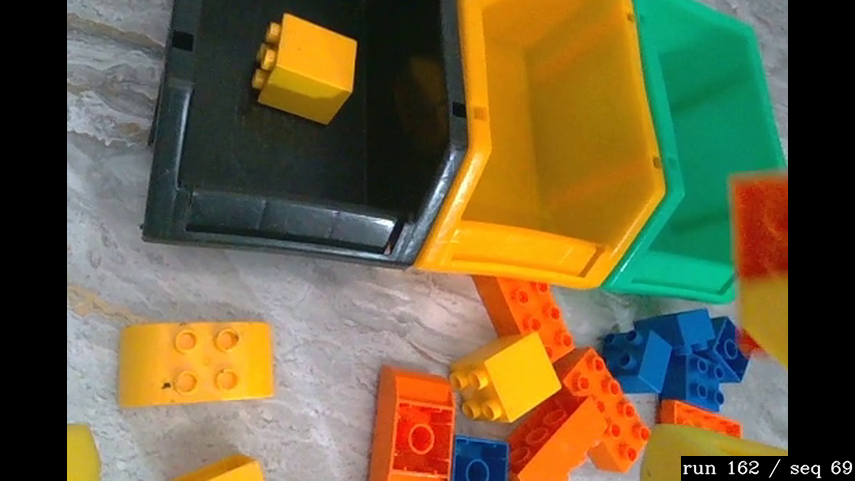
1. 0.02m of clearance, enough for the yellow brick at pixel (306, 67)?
no
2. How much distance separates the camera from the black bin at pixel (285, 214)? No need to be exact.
Looks like 0.23m.
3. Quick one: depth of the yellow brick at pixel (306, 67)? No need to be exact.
That's 0.25m.
